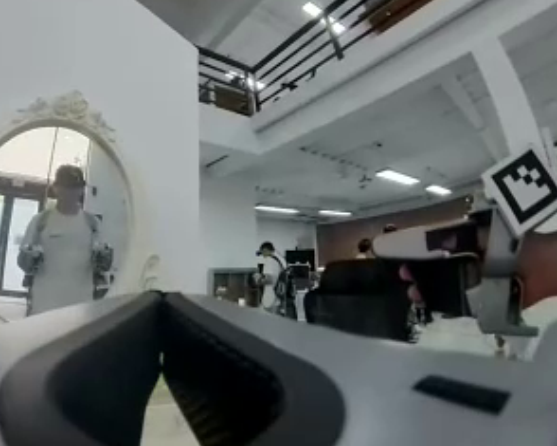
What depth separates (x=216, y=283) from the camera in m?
3.833

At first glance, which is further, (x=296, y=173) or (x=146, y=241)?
(x=296, y=173)

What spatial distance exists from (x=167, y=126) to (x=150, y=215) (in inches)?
12.80

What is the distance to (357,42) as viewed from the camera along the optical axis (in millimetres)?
2785

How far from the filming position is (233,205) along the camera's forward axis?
454.0cm

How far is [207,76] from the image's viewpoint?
9.329 feet

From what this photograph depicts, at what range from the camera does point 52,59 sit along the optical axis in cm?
57.7

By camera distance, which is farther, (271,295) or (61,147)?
(271,295)

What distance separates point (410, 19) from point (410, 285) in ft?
8.925

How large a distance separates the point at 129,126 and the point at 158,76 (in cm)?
25.4

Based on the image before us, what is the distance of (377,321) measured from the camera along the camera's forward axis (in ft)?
4.921

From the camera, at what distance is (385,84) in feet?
8.011

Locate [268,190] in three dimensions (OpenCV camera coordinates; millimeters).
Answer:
(-185, -611, 5673)

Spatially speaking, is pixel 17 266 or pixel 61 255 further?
pixel 61 255

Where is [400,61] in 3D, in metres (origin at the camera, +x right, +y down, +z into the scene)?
(1.143, -1.288, 2.336)

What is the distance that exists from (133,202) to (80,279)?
263 mm

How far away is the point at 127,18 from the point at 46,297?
102.7cm

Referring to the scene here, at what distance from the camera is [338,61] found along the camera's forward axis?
2.663 meters

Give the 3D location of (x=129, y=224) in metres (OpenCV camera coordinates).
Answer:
(-0.405, 0.019, 0.733)

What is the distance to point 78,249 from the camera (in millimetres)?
646

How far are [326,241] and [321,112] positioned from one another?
13.790 feet

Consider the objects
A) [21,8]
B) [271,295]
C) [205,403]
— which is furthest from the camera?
[271,295]

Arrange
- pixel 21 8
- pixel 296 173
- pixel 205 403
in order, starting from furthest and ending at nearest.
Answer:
1. pixel 296 173
2. pixel 21 8
3. pixel 205 403
